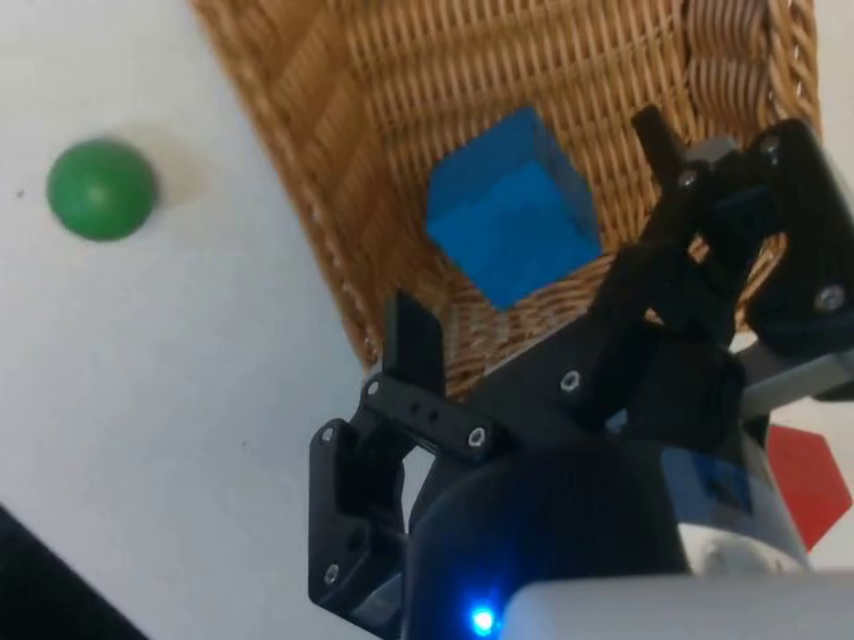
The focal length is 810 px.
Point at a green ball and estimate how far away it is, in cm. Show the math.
Pixel: (102, 183)
Endpoints: (102, 140), (102, 240)
Apparent size = 240 - 140 = 100 px
Real size ≈ 4.2 cm
Depth = focal length · real size / apparent size = 810 · 4.2 / 100 = 34.0 cm
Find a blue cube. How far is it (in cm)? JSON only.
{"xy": [511, 214], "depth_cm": 29.8}
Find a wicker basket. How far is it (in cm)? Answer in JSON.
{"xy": [363, 90], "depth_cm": 32.9}
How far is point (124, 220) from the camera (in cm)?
34.9
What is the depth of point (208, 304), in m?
0.420
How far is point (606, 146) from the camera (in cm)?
33.7
